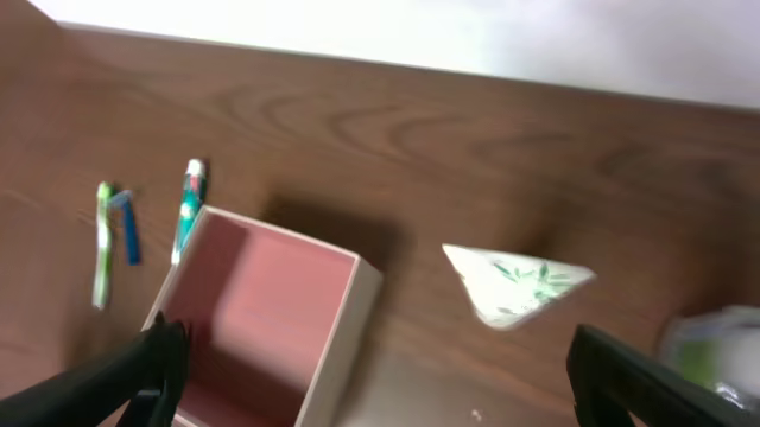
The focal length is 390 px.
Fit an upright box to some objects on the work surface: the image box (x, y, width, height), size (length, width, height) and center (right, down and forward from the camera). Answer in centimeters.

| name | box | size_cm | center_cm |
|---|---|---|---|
| white triangular packet | [443, 244, 152, 86] | [7.6, 3.4, 20.3] | [9.5, 7.2, 29.9] |

